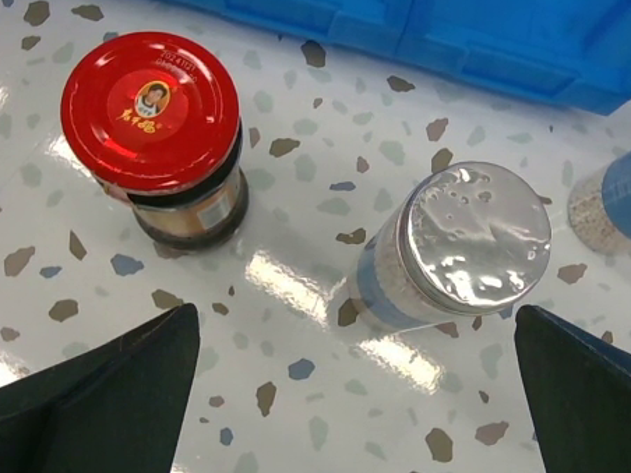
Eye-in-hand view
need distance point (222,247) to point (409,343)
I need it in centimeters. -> 13.0
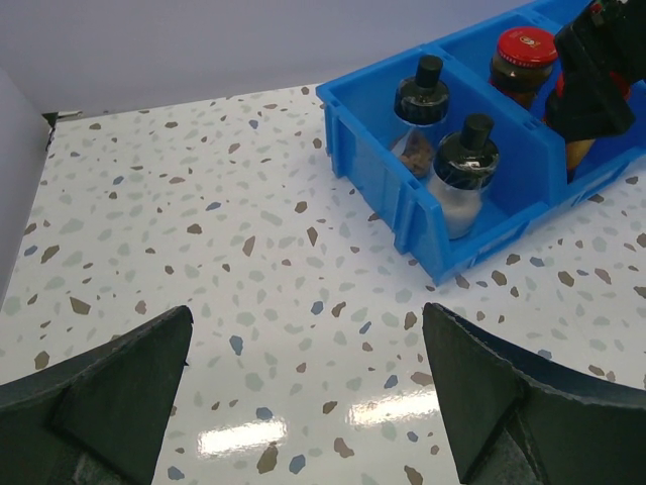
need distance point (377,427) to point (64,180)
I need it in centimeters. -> 50.5
